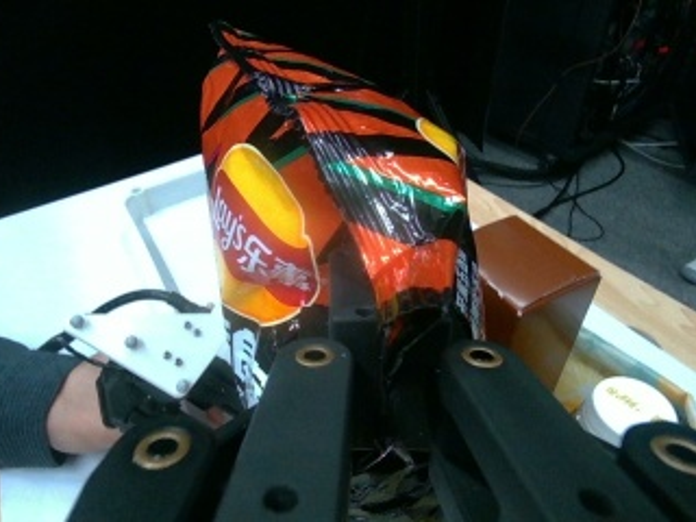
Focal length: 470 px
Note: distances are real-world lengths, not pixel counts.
Input: Tell me the distance between pixel <88, 214> and pixel <638, 244>. Use a full sentence.
Output: distance from pixel <88, 214> to pixel <638, 244> is roughly 1.48 m
Input: Determine the distance from pixel <96, 103> to pixel <103, 227>. Use a full sentence.
Output: Measured point to point, pixel <96, 103> and pixel <103, 227> are 0.82 m apart.
Input: Need to know if pixel <588, 114> is further from the camera than pixel <103, 227>.
Output: Yep.
Input: How far does pixel <638, 244> lie from the point of view of this shot? Use a full sentence.
Output: Seen from the camera, pixel <638, 244> lies at a depth of 1.45 m.
Input: How far are pixel <668, 140> and pixel <588, 114> from each other? Use a full sentence.
Output: Between pixel <668, 140> and pixel <588, 114>, the distance is 0.48 m.
Input: Depth estimate for pixel <96, 103>, please. Use a full sentence.
Output: The photo places pixel <96, 103> at a depth of 1.20 m.
Input: What's the distance from my viewpoint to pixel <148, 131>? Use a full sentence.
Output: From the lens, pixel <148, 131> is about 1.32 m away.
